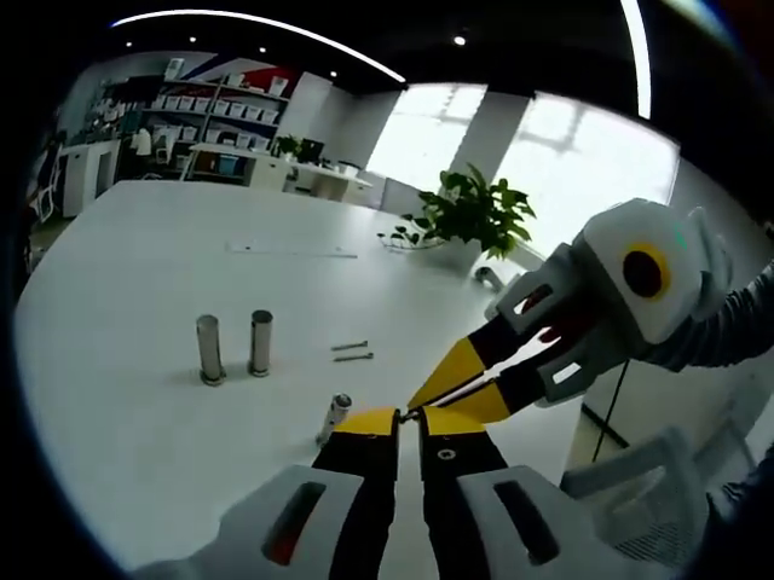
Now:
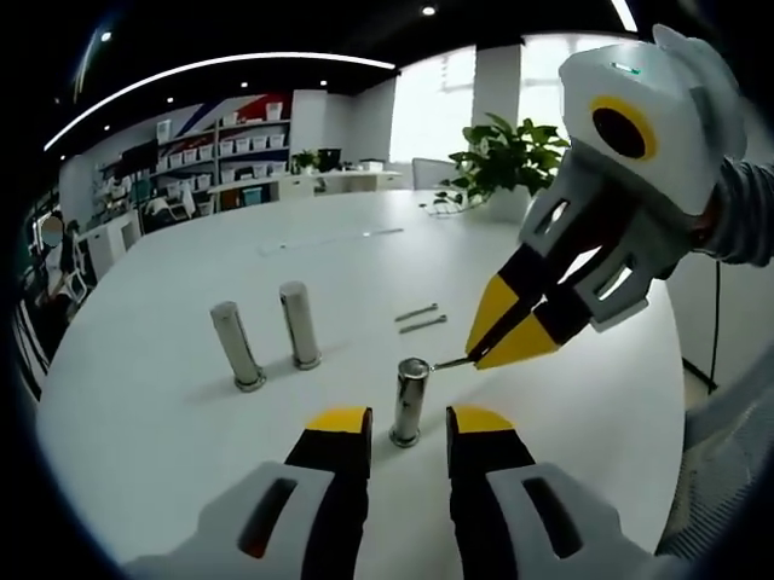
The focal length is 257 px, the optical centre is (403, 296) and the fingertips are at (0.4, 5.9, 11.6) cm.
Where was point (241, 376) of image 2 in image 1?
[208, 371]
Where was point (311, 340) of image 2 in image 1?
[267, 356]
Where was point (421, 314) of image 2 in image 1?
[353, 348]
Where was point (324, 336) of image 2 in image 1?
[275, 350]
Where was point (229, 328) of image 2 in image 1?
[208, 333]
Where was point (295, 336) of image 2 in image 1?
[256, 351]
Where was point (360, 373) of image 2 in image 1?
[301, 390]
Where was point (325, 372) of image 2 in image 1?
[275, 383]
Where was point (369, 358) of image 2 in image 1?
[309, 379]
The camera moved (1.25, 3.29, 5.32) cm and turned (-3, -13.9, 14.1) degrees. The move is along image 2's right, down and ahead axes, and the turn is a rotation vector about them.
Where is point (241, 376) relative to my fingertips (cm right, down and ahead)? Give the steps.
Same point in image 1: (208, 371)
Lens distortion: too large to triangulate
Depth by eye ≈ 15.0 cm
Right of the camera ≈ -11.6 cm
Down from the camera ≈ 5.7 cm
Offset = (right, down, depth) - fingertips = (-11.6, 5.7, 15.0) - (0.4, 5.9, 11.6) = (-12.0, -0.2, 3.4) cm
Would closing now pinch that exact spot? no
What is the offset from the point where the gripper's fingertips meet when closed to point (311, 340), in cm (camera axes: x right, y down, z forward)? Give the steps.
Same point in image 1: (267, 356)
Lens distortion: too large to triangulate
Depth by eye ≈ 17.8 cm
Right of the camera ≈ -6.8 cm
Down from the camera ≈ 3.2 cm
Offset = (right, down, depth) - fingertips = (-6.8, 3.2, 17.8) - (0.4, 5.9, 11.6) = (-7.2, -2.7, 6.2) cm
Would closing now pinch that exact spot? no
